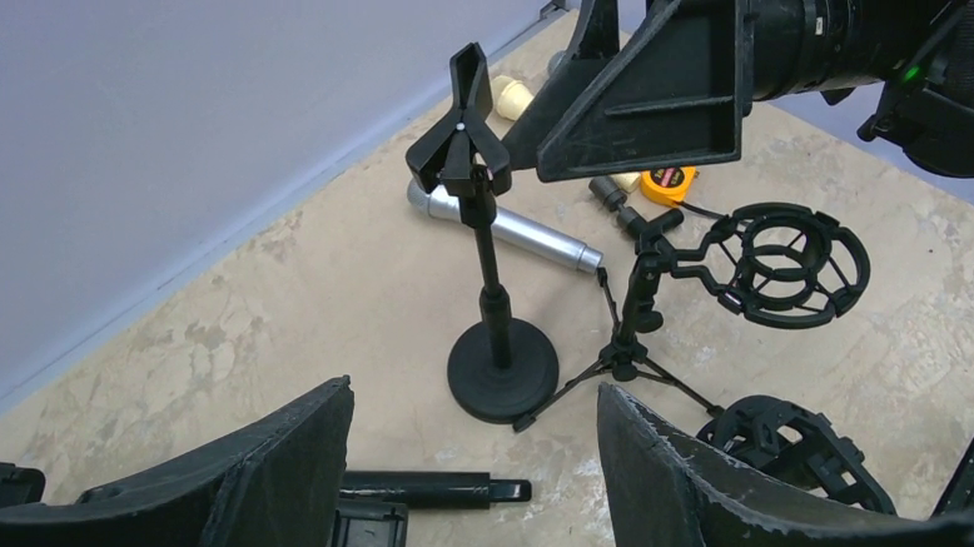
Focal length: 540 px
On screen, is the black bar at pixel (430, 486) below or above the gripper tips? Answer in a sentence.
The black bar at pixel (430, 486) appears below the gripper tips in the picture.
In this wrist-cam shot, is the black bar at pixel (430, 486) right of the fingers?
No
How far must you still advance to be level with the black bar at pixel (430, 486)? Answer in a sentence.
Ignoring sideways offset, the black bar at pixel (430, 486) is ahead of the fingertips along the tool axis by 10.8cm.
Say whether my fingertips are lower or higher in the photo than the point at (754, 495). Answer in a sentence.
The fingertips are higher in the photo.
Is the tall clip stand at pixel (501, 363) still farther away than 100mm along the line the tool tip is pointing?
Yes
